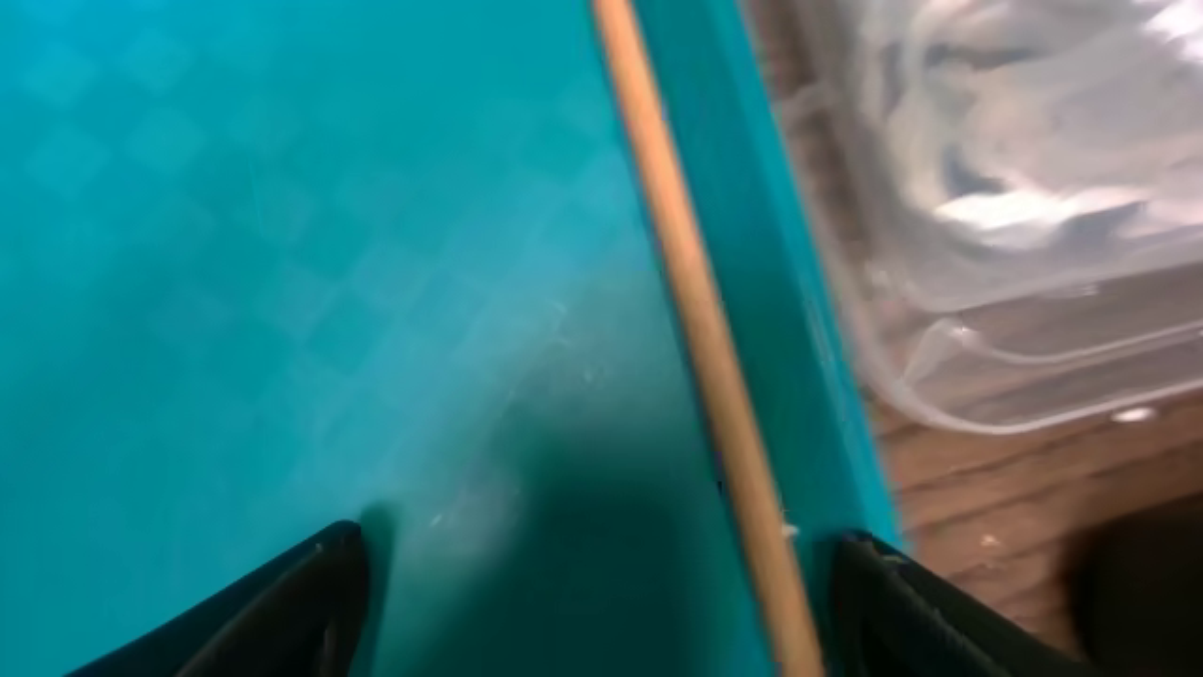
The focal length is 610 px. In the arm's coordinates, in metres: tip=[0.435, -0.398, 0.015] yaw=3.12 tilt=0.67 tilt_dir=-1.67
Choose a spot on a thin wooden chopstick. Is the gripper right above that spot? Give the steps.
Thin wooden chopstick: at (696, 322)
Going straight down, the gripper lands at: (594, 548)
Gap right in the image ≈ 0.017 m
Gap up in the image ≈ 0.039 m
Image right, in the arm's axes = (cos(yaw), sin(yaw)) = (cos(3.12), sin(3.12)) = (-1.000, 0.022)
Image up, in the arm's axes = (-sin(yaw), cos(yaw)) = (-0.022, -1.000)
Move = gap right · image right + gap up · image up = 0.017 · (-1.000, 0.022) + 0.039 · (-0.022, -1.000) = (-0.018, -0.039) m
New position = tip + move = (0.435, -0.398) + (-0.018, -0.039) = (0.417, -0.437) m
Distance to move = √((-0.018)² + (-0.039)²) = 0.043 m
Lined up (within 0.02 m)? 0.043 ≥ 0.02, so no
